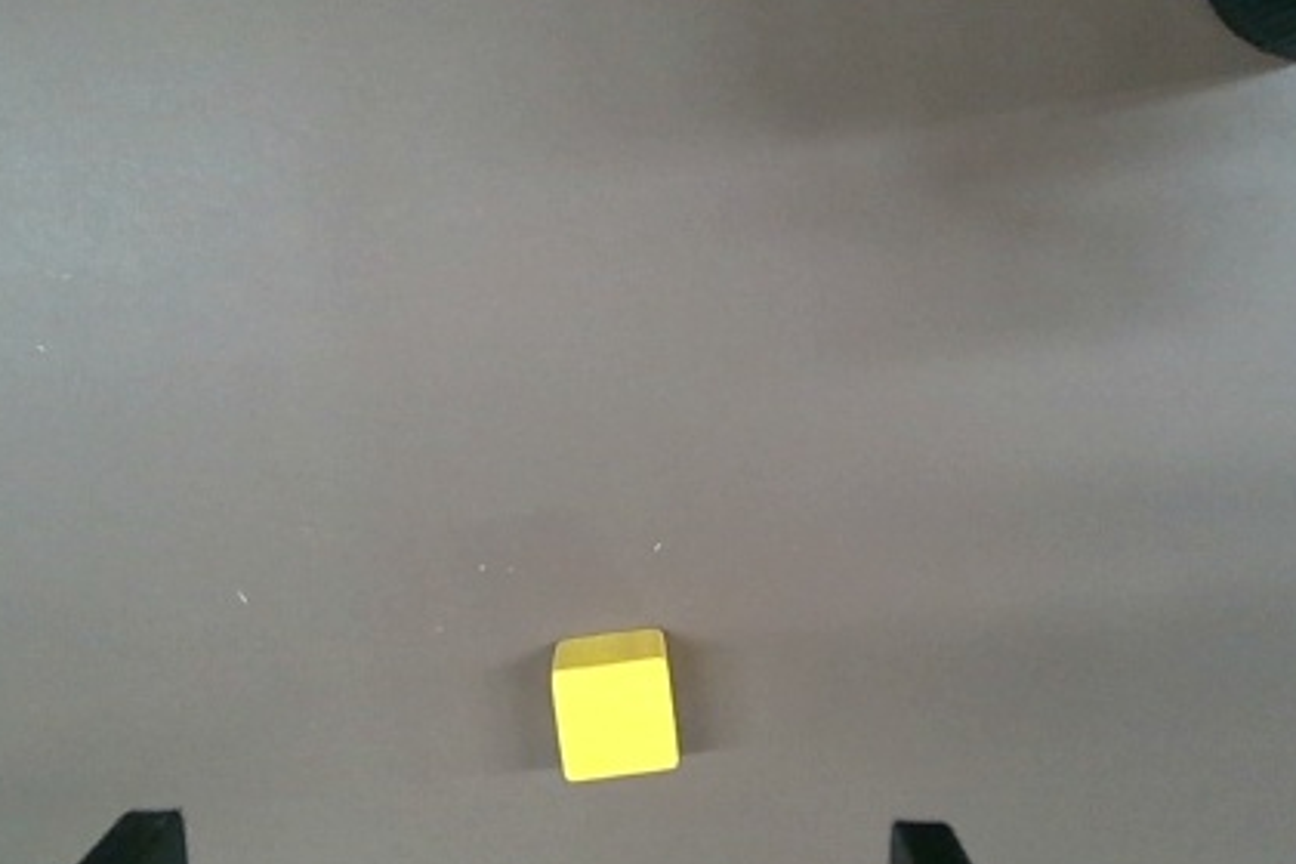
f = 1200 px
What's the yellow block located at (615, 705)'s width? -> Approx. 5.1 cm.
